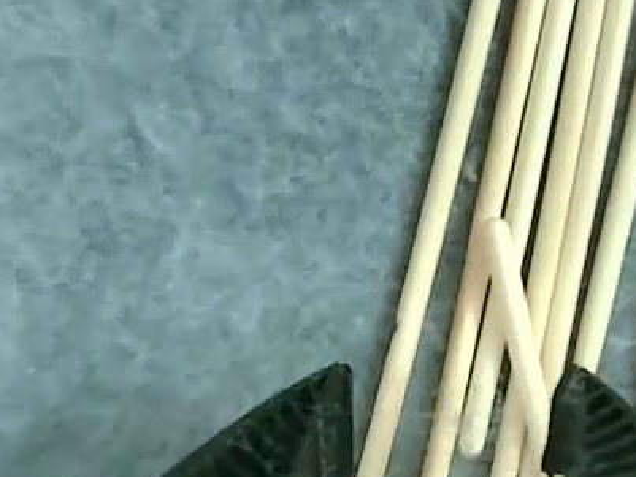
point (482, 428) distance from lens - 5.9 in.
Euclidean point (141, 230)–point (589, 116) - 3.7 in.
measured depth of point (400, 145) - 5.8 in.
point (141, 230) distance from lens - 5.8 in.
